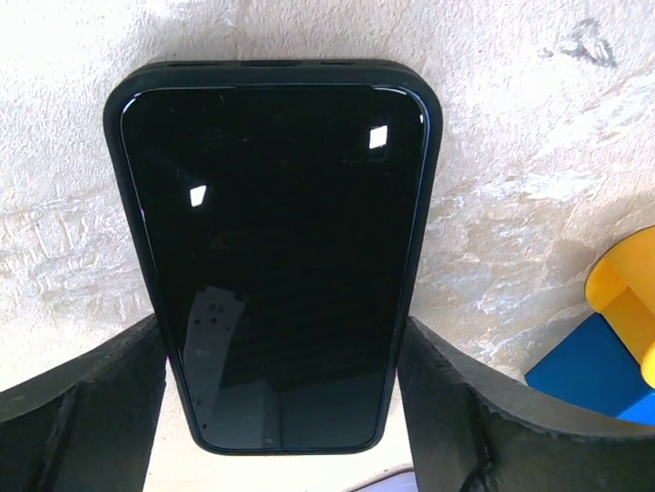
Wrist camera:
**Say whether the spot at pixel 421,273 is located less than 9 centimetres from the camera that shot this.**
no

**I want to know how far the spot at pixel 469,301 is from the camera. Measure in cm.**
around 14.6 centimetres

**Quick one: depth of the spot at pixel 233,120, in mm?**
around 91 millimetres

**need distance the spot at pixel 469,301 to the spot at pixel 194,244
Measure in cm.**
around 9.0 centimetres

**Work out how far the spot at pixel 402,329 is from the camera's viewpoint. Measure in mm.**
around 131 millimetres

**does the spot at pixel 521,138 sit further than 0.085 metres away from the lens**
yes

